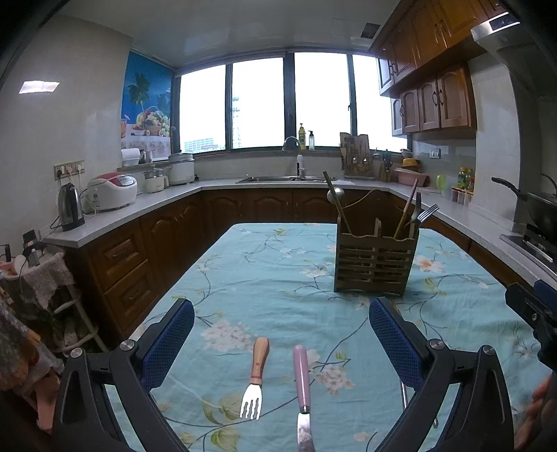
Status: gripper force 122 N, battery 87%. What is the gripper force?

The gripper force is 122 N.

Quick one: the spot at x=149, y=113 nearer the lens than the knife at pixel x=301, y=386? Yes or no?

No

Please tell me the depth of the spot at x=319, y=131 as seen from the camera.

2.01 m

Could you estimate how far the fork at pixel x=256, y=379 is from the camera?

0.22 m

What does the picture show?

A kitchen with dark wooden cabinets and a table covered in a light blue floral cloth, holding a brown basket and some utensils, with black gripper fingers in the foreground.

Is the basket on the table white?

No, the basket on the table is brown.

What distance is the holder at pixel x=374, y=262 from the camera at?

0.36 m

